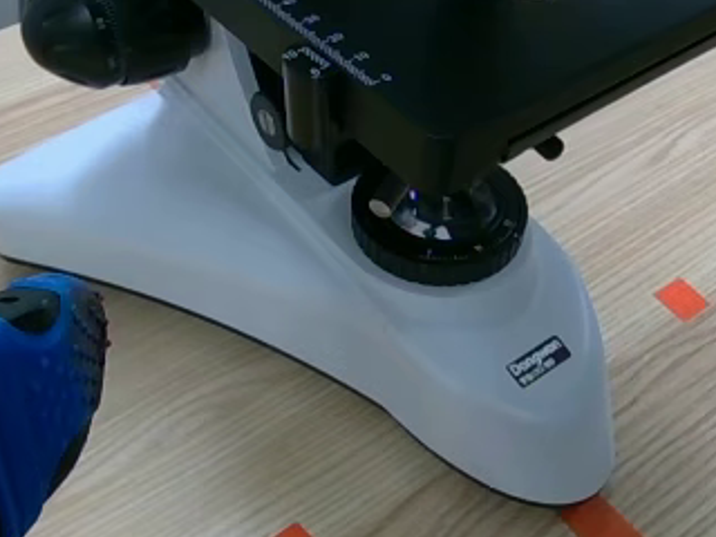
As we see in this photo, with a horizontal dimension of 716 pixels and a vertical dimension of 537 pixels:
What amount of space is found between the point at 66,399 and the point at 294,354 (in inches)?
9.77

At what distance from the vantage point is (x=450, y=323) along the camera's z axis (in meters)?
0.309

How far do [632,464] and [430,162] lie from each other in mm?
200

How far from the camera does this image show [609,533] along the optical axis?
32.4 cm

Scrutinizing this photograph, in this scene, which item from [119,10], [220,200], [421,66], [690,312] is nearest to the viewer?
[421,66]

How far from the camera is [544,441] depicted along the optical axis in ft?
1.001

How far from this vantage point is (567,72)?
0.209m

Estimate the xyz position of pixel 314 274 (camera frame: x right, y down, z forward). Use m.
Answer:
(-0.016, 0.003, 0.334)

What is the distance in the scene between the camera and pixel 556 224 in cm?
43.7

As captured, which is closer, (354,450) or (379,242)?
(379,242)

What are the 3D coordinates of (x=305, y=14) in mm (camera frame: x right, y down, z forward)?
(-13, -64, 226)

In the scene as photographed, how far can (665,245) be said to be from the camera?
428 mm

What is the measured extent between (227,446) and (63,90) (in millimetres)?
261

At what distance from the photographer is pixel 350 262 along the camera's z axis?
32.1cm

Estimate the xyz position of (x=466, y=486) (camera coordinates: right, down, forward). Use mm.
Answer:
(42, 85, 336)

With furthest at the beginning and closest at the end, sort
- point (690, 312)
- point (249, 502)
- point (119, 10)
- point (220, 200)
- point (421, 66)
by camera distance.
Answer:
point (690, 312), point (220, 200), point (249, 502), point (119, 10), point (421, 66)

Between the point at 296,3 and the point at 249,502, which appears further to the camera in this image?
the point at 249,502

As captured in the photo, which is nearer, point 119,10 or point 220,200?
point 119,10

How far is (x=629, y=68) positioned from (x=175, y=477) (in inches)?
8.82

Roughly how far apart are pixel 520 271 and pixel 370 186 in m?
0.062

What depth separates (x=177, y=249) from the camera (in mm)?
357

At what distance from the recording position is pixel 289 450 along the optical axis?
1.137 ft

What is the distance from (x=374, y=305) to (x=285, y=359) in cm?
7.6
